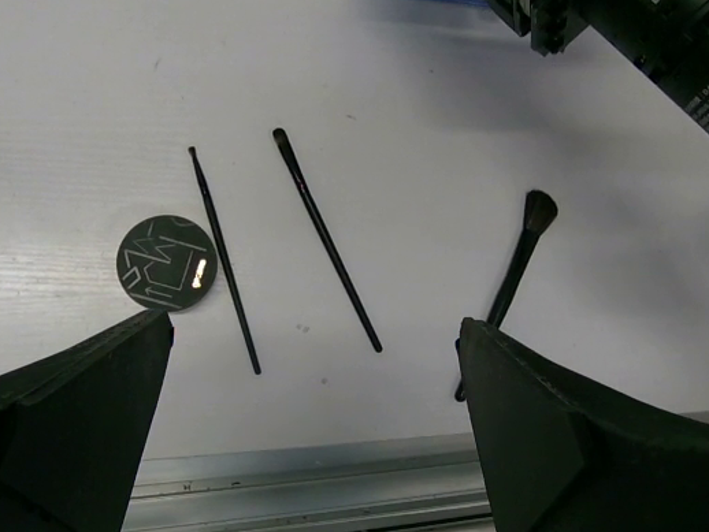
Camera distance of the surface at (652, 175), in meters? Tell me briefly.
The z-distance from the camera to the surface at (652, 175) is 0.466 meters.
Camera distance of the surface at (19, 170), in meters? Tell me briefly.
The z-distance from the camera to the surface at (19, 170) is 0.340 meters.
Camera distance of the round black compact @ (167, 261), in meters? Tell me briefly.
The z-distance from the camera to the round black compact @ (167, 261) is 0.333 meters.
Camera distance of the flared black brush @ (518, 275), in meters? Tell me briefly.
The z-distance from the camera to the flared black brush @ (518, 275) is 0.420 meters.
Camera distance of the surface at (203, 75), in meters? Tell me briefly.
The z-distance from the camera to the surface at (203, 75) is 0.376 meters.
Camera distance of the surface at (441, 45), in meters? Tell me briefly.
The z-distance from the camera to the surface at (441, 45) is 0.426 meters.
